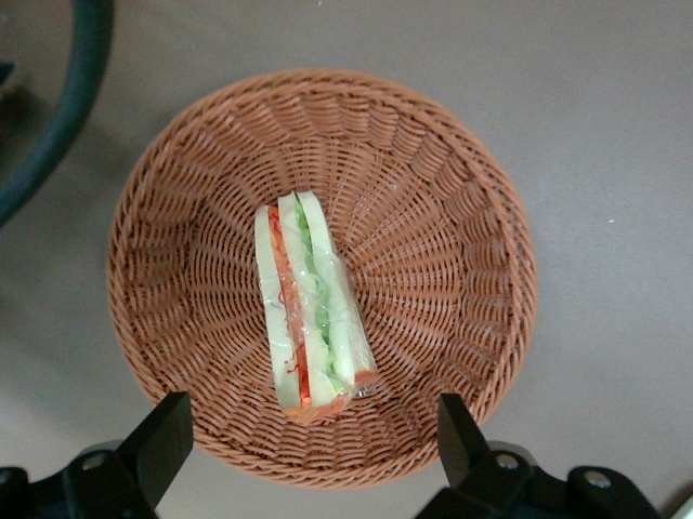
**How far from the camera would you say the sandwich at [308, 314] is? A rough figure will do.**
0.24 m

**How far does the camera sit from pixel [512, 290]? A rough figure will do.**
0.27 m

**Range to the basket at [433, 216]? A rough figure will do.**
0.31 m

